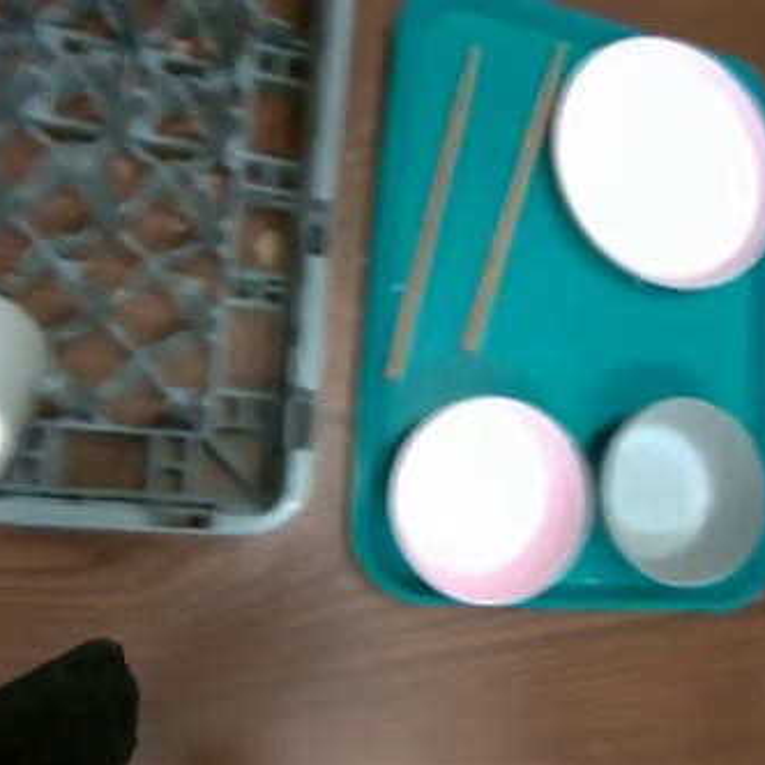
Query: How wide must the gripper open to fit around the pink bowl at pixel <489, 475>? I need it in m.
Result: Best guess: 0.122 m.
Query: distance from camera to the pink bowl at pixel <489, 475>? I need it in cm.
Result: That's 46.3 cm.
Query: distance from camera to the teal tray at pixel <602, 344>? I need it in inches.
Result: The teal tray at pixel <602, 344> sits about 20.6 in away.
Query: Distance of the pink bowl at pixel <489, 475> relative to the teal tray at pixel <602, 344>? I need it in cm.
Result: Approximately 13.1 cm.
